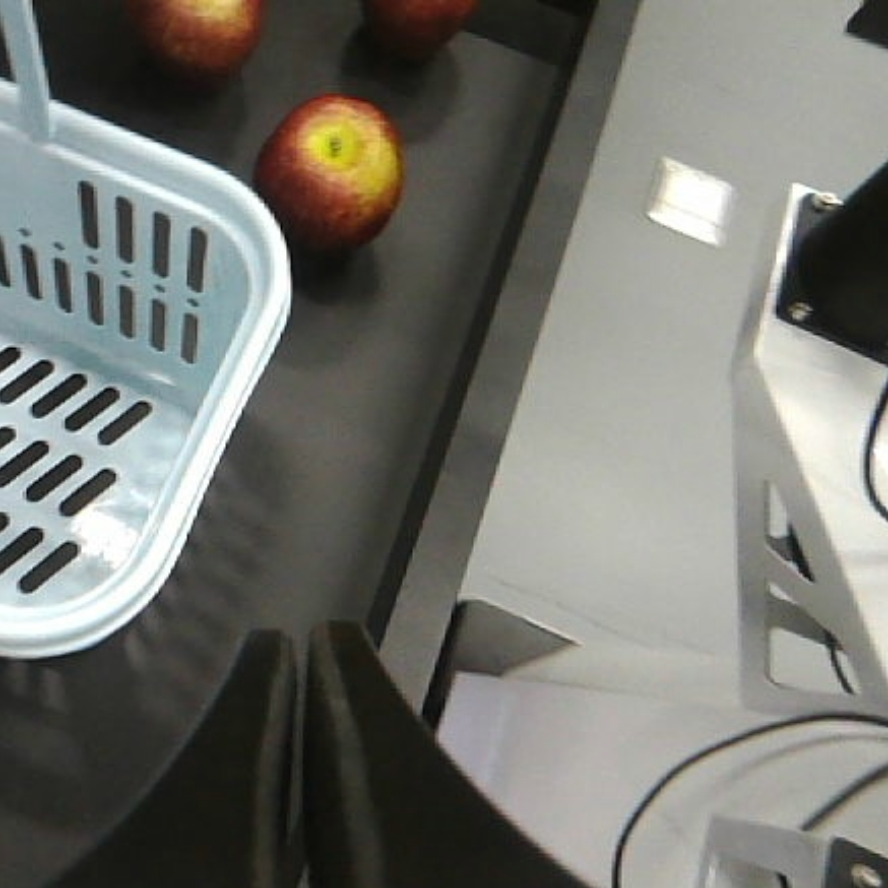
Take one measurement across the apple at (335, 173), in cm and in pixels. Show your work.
True size ≈ 7.4 cm
Edge pixels: (295, 108), (373, 234)
Size in pixels = √((373 - 295)² + (234 - 108)²) = 148 px
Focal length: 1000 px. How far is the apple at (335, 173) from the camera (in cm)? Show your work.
Distance from the camera = focal length × true size / size in pixels = 1000 × 7.4 / 148 = 50.0 cm
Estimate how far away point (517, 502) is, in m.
1.389
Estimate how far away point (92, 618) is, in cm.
31.9
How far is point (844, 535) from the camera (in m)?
0.464
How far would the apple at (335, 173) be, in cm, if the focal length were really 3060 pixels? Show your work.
Distance from the camera = focal length × true size / size in pixels = 3060 × 7.4 / 148 = 153.0 cm
